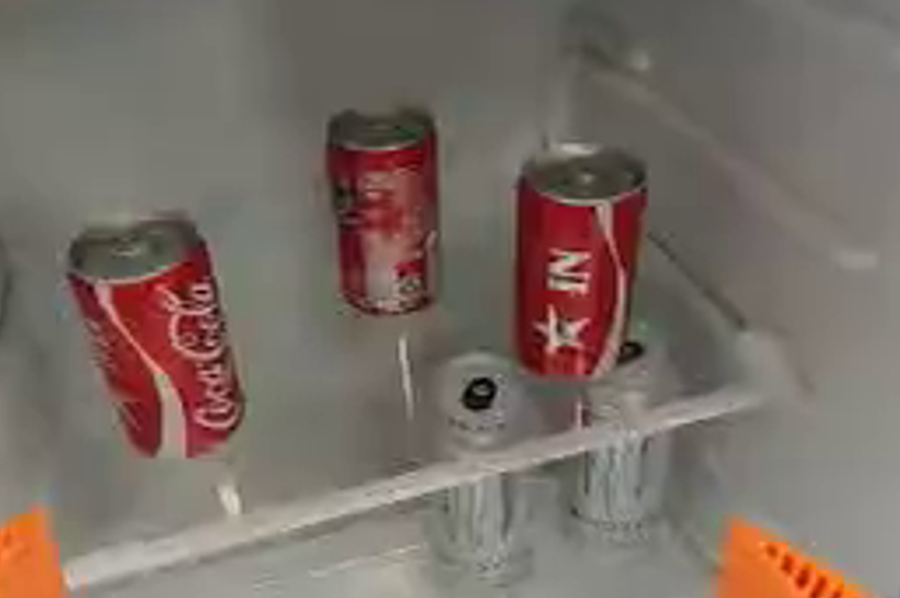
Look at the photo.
The larger-looking red can located at (x=379, y=152) and the silver lid located at (x=583, y=176) are 3.9 inches apart.
From where the picture was taken, the silver lid located at (x=583, y=176) is about 14.5 inches away.
Width-wise, the larger-looking red can located at (x=379, y=152) comes in at 2.1 inches.
The distance from the camera to the larger-looking red can located at (x=379, y=152) is 15.9 inches.
